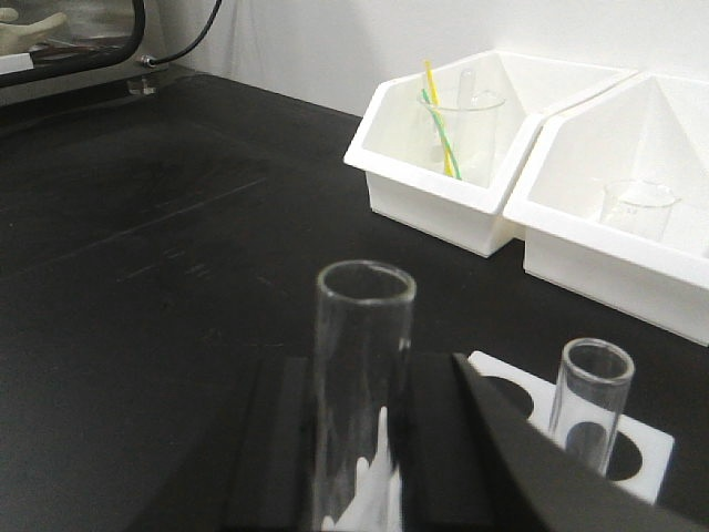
Of the shorter tube at (589, 406) and the test tube at (363, 366), the one farther from the camera is the shorter tube.
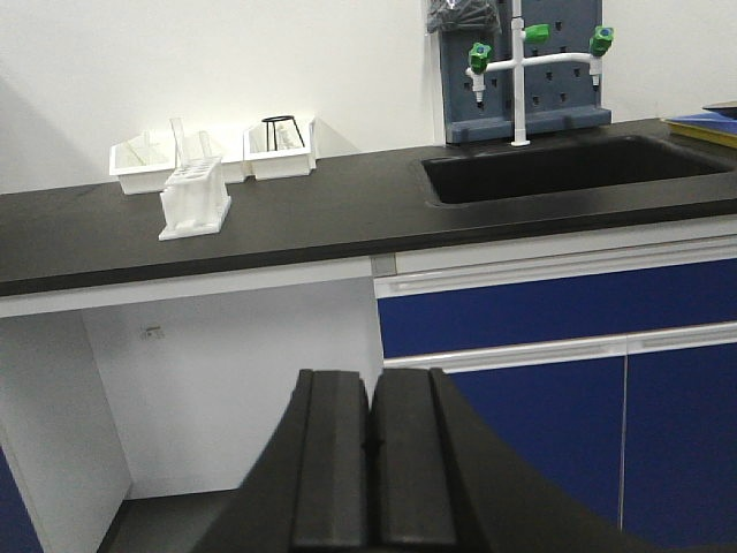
Of the surface at (54, 476) and the test tube at (180, 138), the one farther from the camera is the test tube at (180, 138).
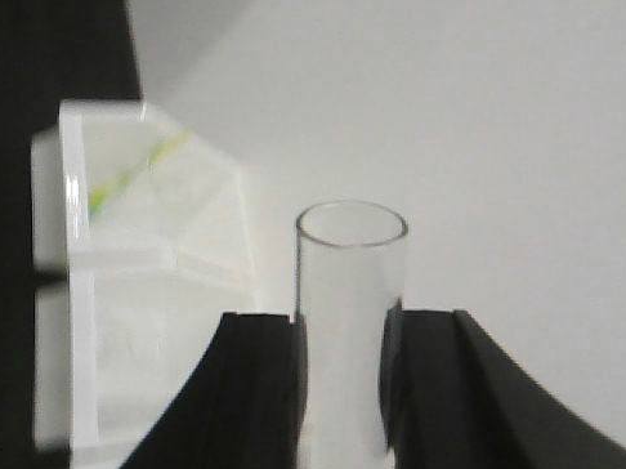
Of the surface at (238, 14) and the tube at (345, 322), the one farther from the camera is the surface at (238, 14).
